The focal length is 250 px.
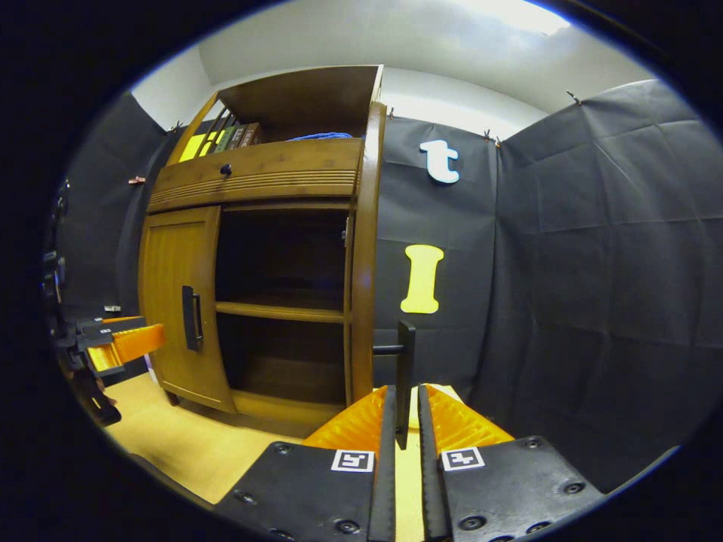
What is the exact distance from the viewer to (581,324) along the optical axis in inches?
18.95

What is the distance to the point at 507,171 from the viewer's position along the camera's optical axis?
90.5 centimetres

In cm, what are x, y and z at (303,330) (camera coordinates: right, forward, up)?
(-19.9, 76.5, -21.9)

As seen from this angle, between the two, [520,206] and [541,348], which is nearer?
[541,348]

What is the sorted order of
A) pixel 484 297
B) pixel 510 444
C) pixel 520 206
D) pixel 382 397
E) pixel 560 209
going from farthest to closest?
pixel 484 297 → pixel 520 206 → pixel 560 209 → pixel 382 397 → pixel 510 444

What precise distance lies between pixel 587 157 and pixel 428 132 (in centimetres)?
78.4

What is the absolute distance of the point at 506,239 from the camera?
907mm

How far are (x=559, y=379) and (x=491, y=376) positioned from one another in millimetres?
416

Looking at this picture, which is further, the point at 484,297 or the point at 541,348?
the point at 484,297

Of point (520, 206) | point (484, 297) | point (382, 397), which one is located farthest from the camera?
point (484, 297)

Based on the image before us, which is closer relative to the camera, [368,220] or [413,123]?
[368,220]

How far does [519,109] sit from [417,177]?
3.843 ft

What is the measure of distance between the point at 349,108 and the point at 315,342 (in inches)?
36.52

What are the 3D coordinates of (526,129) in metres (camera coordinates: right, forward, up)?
(0.716, 0.729, 0.765)

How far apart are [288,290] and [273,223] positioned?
0.785 ft

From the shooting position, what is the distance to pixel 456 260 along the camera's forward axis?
0.99 meters

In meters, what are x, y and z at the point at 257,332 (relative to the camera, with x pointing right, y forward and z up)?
(-0.368, 0.765, -0.235)

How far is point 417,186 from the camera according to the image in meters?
0.99

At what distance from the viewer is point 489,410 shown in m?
0.85

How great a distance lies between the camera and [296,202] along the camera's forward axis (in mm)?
407

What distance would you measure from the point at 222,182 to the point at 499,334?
1.14 meters

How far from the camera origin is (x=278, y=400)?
51.1 centimetres

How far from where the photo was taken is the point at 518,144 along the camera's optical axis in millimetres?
807
